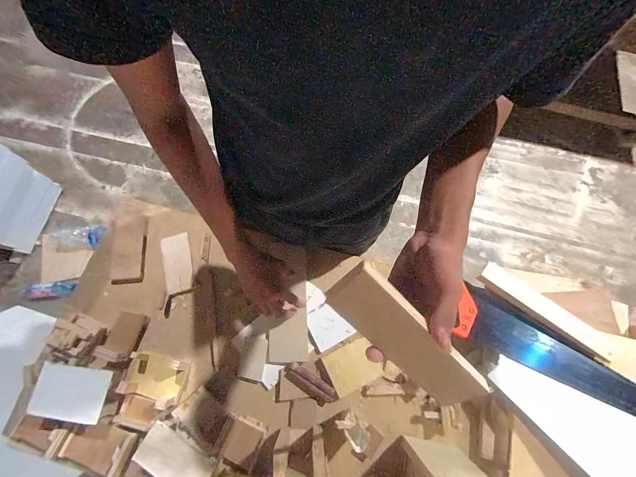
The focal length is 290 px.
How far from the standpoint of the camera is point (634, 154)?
1716 millimetres

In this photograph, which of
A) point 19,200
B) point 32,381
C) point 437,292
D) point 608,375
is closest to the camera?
point 437,292

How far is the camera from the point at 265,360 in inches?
23.35

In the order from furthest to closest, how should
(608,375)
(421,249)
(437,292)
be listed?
(608,375) → (421,249) → (437,292)

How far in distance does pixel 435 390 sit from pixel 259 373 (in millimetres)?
359

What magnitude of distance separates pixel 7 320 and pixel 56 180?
0.725 meters

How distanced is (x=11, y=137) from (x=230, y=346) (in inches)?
78.46

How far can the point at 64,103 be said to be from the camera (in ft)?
5.284

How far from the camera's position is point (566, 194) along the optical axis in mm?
1654

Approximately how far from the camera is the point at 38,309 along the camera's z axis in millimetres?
1242

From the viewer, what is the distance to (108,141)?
1644 millimetres

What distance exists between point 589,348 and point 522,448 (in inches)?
8.70

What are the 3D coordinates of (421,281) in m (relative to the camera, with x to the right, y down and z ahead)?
(0.107, 0.044, 0.296)

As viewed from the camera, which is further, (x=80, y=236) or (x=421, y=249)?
(x=80, y=236)

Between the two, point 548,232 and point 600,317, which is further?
point 548,232

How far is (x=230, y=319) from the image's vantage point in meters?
0.616

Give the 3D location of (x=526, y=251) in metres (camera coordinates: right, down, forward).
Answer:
(1.118, 0.068, 1.543)

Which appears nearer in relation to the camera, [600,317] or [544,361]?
[544,361]

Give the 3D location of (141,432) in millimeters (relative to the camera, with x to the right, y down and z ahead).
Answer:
(-334, 367, 543)

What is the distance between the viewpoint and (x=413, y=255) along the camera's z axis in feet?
1.067

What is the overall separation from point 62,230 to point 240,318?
138.7cm

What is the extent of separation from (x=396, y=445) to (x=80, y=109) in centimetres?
217.1

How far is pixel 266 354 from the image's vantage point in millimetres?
602
